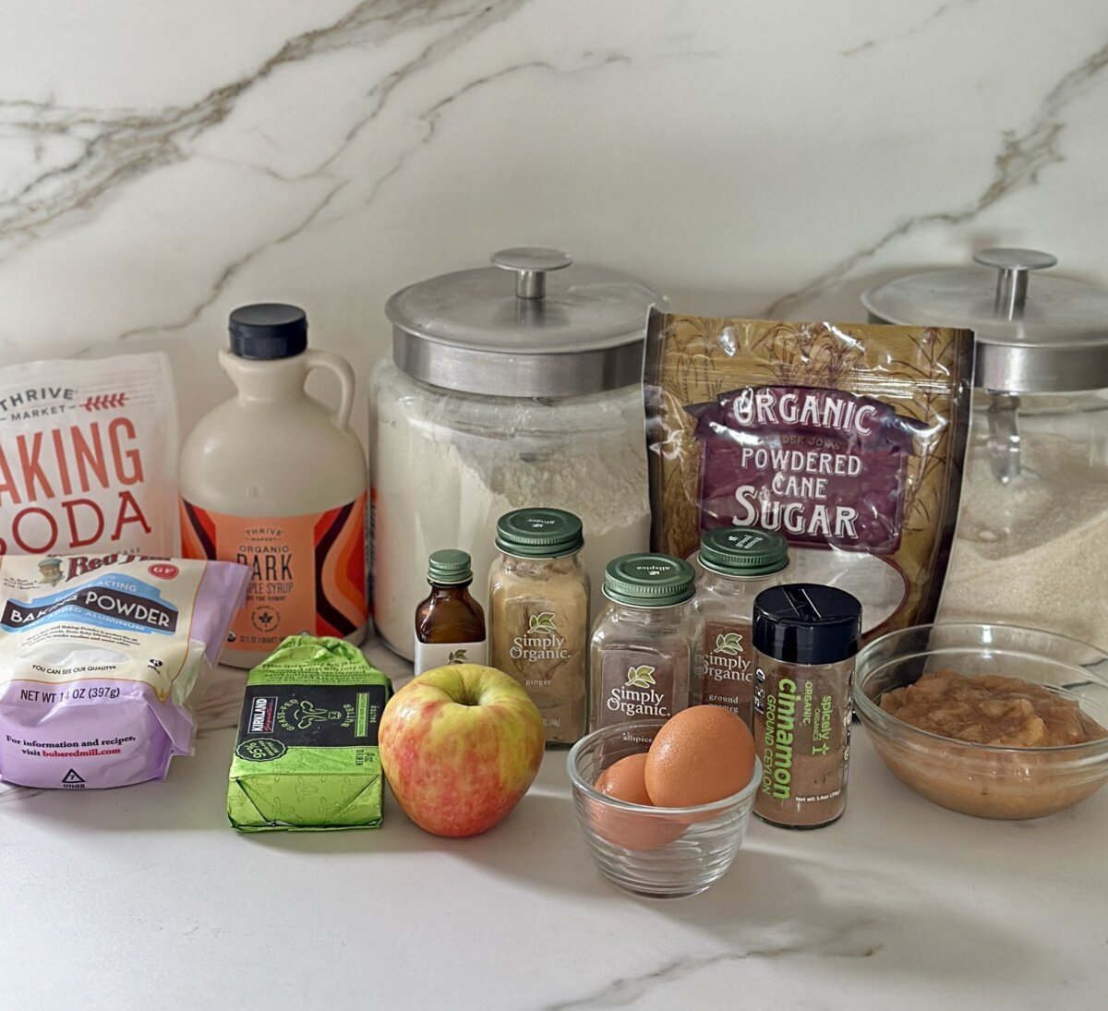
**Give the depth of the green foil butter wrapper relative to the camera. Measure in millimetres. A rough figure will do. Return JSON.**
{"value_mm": 1017}

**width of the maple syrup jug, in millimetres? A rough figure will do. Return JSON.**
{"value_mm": 101}

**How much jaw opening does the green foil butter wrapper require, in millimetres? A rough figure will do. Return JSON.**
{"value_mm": 72}

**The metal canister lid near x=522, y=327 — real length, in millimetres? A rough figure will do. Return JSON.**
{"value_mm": 134}

